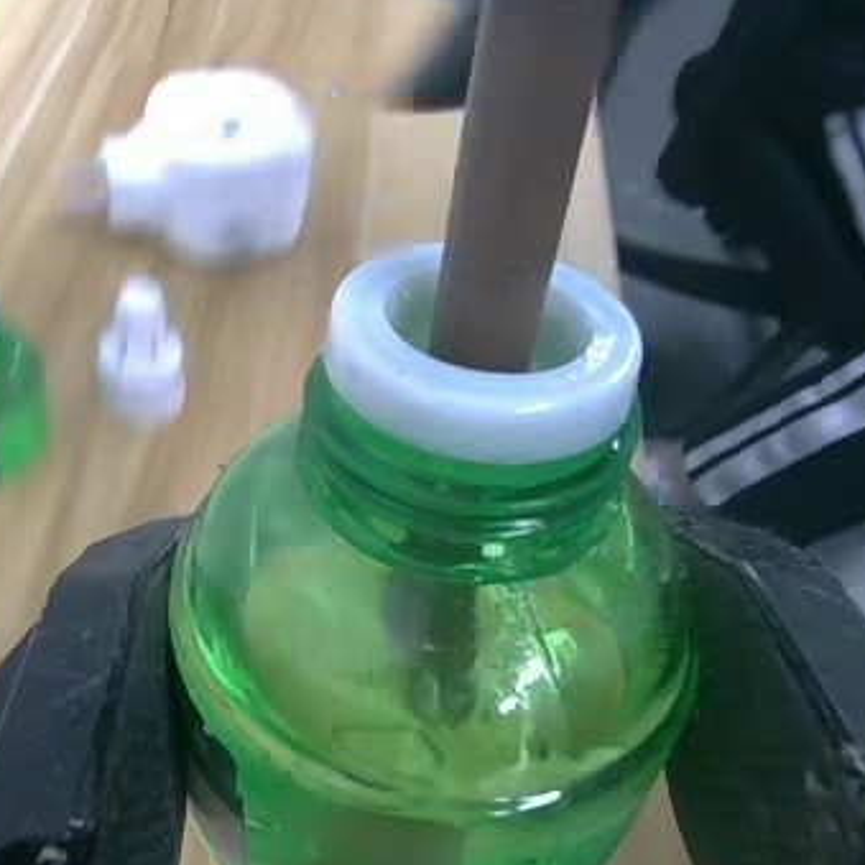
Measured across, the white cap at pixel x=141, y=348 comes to 0.024 meters.
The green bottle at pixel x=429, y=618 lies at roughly 0.071 meters from the camera.
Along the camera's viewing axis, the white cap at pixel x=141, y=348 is 0.294 meters out.
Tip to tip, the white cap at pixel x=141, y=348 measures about 0.046 meters.
